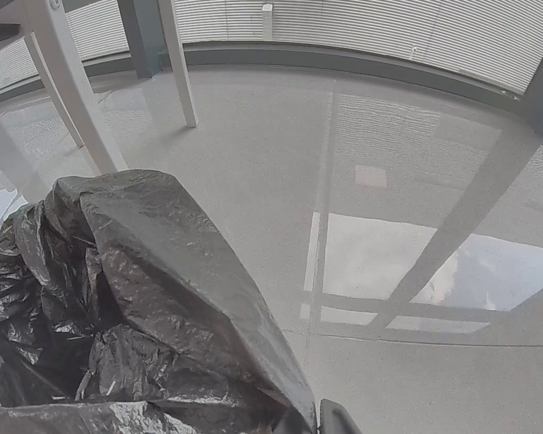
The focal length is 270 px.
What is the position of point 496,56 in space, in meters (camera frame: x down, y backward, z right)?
(-0.629, -0.718, 0.775)

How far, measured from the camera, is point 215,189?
1.767 feet

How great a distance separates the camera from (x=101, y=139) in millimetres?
293

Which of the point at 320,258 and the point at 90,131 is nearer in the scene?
the point at 90,131

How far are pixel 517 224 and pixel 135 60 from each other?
1.276 meters

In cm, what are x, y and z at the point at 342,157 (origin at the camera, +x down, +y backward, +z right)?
(-13.4, -58.4, 15.2)

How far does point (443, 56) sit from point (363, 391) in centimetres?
108.0

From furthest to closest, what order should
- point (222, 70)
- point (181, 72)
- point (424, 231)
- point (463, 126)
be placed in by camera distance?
point (222, 70) → point (463, 126) → point (181, 72) → point (424, 231)

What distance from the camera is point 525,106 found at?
0.726 meters

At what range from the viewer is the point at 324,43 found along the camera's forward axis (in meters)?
0.883

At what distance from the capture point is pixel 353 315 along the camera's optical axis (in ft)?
1.164

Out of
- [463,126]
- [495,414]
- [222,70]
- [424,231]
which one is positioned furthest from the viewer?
[222,70]

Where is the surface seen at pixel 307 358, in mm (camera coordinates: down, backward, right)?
(185, -323, 43)

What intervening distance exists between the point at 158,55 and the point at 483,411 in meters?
1.339

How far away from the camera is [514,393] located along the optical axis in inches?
9.43

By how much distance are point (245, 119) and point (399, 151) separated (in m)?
0.391

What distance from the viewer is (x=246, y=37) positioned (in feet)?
3.033

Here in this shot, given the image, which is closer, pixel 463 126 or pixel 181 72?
pixel 181 72

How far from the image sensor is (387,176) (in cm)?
54.0

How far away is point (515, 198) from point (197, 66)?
108.7 cm

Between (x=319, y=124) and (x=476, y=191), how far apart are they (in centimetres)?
41.0

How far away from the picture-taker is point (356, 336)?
33.4 centimetres

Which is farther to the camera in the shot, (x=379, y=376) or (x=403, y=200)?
(x=403, y=200)
